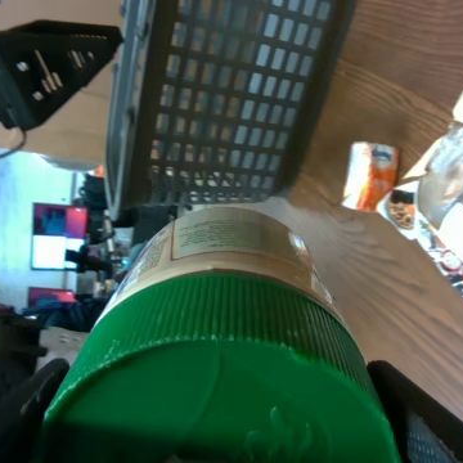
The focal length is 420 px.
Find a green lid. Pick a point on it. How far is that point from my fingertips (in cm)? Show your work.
Where the fingertips would meet: pixel (229, 382), depth ~ 9.5 cm
Green lid: pixel (217, 377), depth ~ 7.5 cm
Forward = object depth - fingertip depth = 7.5 - 9.5 = -2.0 cm
Right of the fingertips ~ -0.2 cm
Down from the fingertips ~ -0.8 cm
Straight-line distance = sqrt(forward**2 + right**2 + down**2) = sqrt((-2.0)**2 + (-0.2)**2 + (-0.8)**2) = 2.2 cm
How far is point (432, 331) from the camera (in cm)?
40.8
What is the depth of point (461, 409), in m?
0.373
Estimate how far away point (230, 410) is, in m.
0.077
